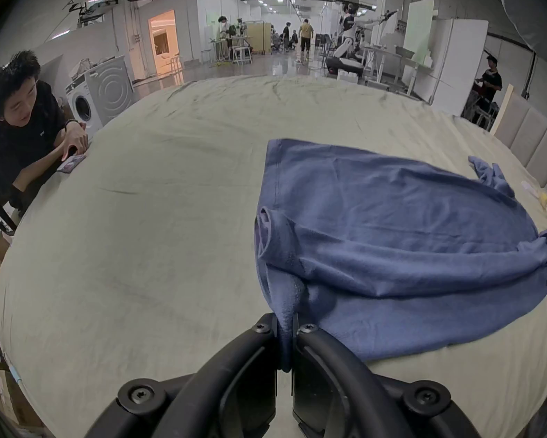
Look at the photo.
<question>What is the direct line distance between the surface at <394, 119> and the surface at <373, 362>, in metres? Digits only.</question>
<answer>0.549</answer>
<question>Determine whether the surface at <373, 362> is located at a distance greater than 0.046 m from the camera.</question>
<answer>Yes.</answer>
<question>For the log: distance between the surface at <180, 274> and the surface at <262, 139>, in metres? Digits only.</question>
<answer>0.247</answer>
